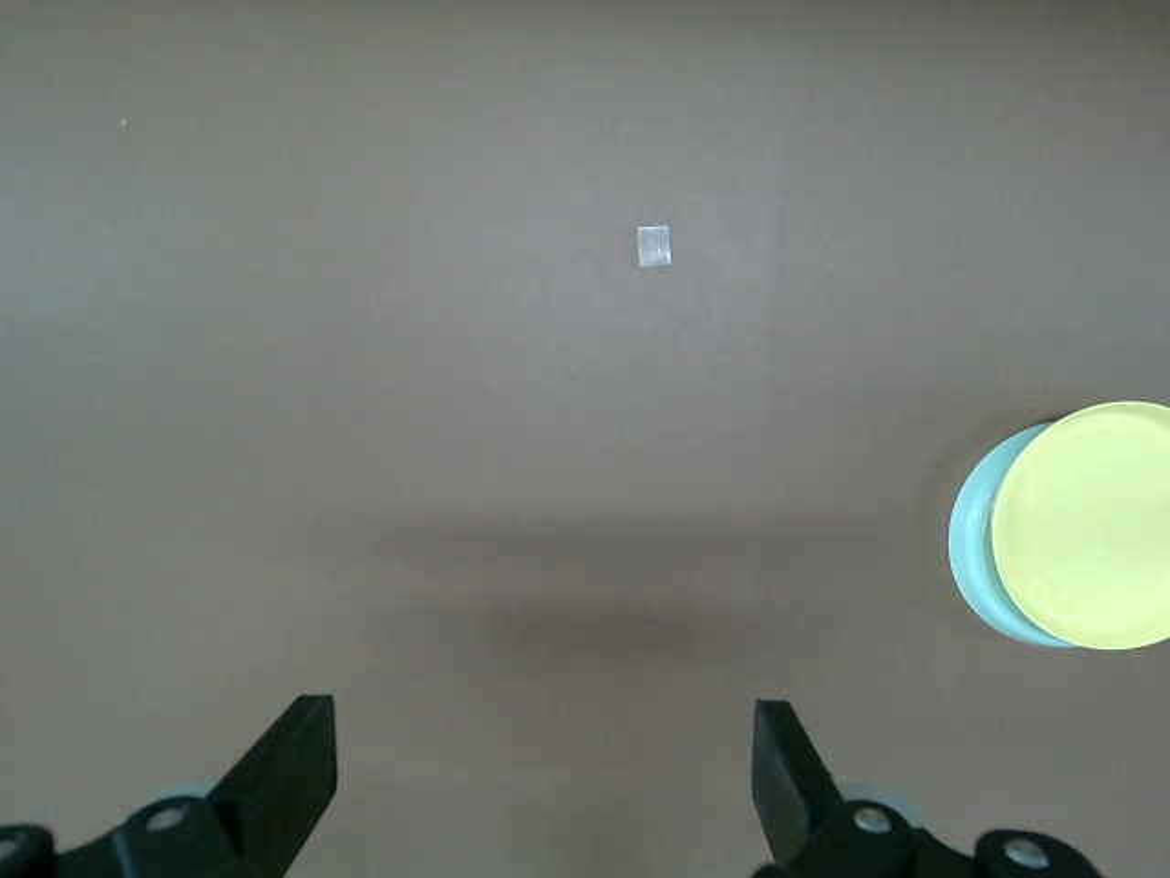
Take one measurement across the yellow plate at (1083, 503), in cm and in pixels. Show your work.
Physical size ~ 16.9 cm
Edges: (1080, 412), (1080, 644)
Size in the image = 644 - 412 = 232 px
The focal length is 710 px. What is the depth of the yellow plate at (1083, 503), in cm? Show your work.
Distance = focal length * physical size / size in the image = 710 * 16.9 / 232 = 51.7 cm
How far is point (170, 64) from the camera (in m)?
0.526
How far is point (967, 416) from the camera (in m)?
0.543
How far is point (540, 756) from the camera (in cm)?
58.8
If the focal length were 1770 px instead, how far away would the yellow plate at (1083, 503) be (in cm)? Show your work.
Distance = focal length * physical size / size in the image = 1770 * 16.9 / 232 = 128.9 cm
